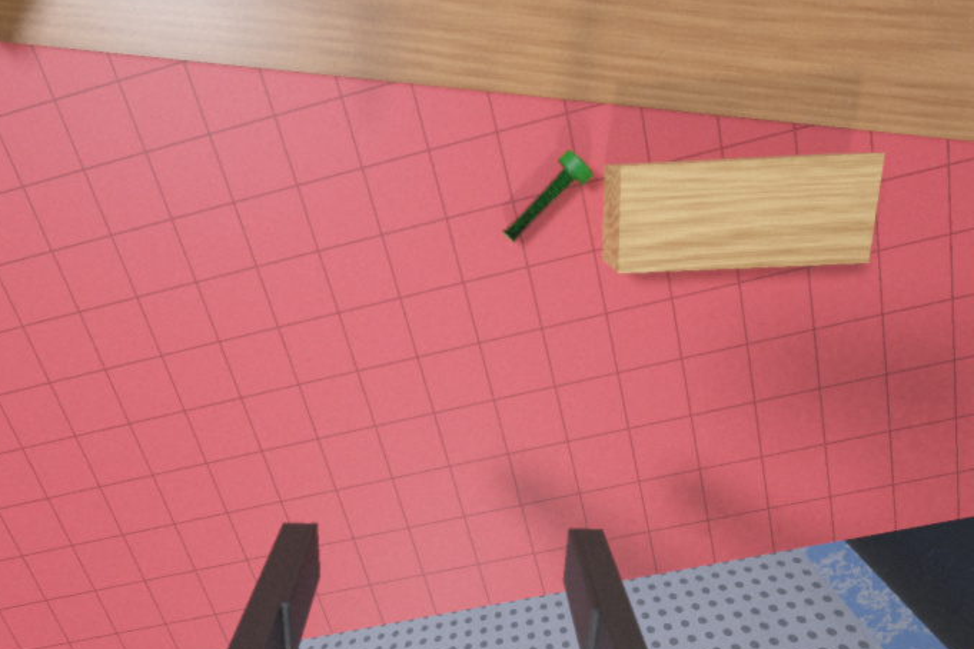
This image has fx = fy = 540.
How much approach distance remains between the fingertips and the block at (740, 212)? 5.9 cm
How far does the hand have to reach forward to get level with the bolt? 7.5 cm
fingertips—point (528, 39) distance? 14.4 cm
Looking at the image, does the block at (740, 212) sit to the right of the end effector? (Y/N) Y
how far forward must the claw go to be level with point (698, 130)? 8.1 cm
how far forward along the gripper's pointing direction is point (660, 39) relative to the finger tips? 8.1 cm
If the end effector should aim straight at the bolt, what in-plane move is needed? right by 3.3 cm, up by 6.9 cm
